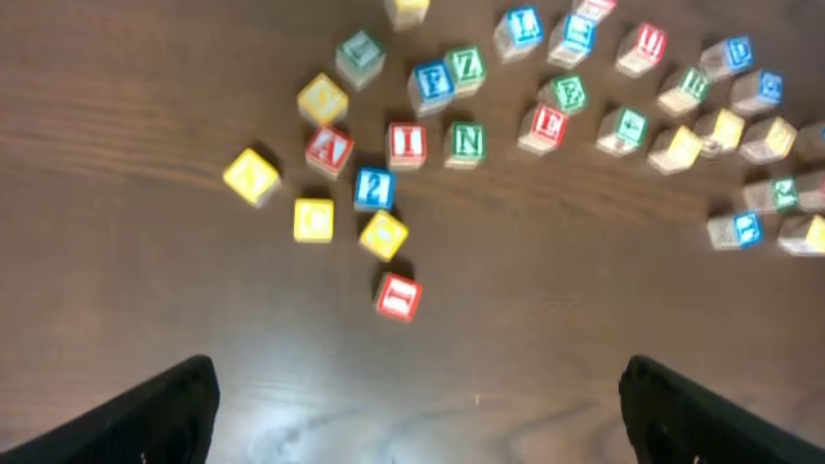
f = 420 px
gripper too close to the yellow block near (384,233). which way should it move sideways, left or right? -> right
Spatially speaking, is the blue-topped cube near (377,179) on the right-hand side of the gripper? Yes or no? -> no
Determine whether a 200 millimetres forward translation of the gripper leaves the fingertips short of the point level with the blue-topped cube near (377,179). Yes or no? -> yes
